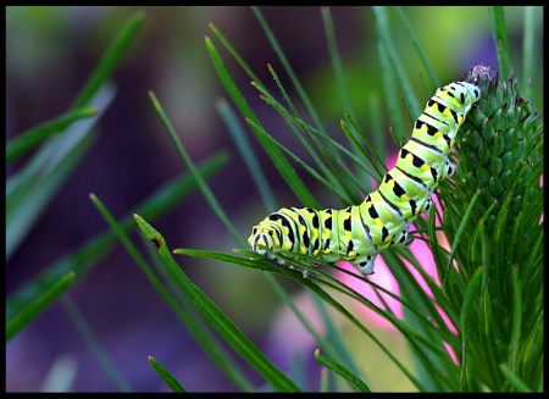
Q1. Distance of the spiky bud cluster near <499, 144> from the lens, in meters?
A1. 0.141 m

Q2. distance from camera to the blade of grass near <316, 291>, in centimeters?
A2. 14.1 cm

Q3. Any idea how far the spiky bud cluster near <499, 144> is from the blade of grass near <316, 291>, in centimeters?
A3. 3.1 cm

